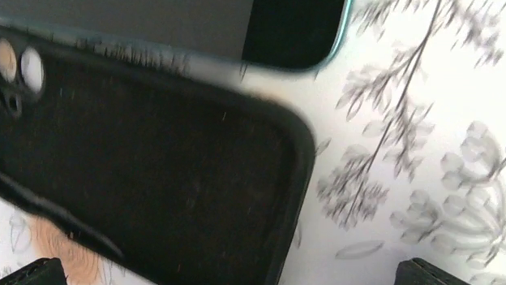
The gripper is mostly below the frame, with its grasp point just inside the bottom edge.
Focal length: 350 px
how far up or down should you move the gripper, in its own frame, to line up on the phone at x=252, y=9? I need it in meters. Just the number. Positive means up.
0.066
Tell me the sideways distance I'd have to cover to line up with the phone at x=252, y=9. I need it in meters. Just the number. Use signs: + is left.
-0.005
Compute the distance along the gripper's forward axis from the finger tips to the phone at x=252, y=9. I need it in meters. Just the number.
0.027
